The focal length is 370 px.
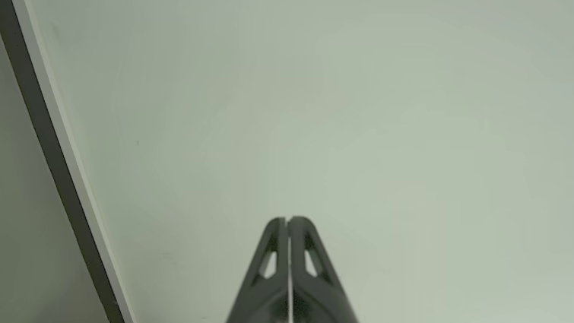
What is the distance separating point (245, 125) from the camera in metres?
0.680

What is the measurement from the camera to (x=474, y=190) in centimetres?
71.5

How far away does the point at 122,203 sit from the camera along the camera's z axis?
755mm

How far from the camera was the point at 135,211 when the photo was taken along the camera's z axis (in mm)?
763

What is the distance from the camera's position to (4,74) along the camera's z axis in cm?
62.7

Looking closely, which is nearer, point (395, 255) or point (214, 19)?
point (214, 19)

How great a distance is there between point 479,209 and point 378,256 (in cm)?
22.1

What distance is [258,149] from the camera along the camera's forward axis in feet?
2.286

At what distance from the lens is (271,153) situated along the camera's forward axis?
2.295 feet

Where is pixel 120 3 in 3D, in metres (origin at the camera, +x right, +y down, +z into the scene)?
(-0.265, -0.251, 0.606)

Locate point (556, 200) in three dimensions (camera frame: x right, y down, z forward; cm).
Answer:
(52.7, 7.5, 71.6)

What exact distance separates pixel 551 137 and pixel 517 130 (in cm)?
6.6

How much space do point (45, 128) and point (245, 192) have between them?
395 mm

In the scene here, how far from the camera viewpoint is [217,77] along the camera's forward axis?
2.124ft

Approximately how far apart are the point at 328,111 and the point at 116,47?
1.226 feet

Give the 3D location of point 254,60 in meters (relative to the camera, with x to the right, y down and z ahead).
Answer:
(-0.054, -0.166, 0.634)

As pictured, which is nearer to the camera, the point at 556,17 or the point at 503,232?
the point at 556,17

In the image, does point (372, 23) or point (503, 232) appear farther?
point (503, 232)

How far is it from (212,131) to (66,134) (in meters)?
0.275

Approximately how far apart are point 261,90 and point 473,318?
2.344 ft

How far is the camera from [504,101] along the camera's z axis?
2.127ft
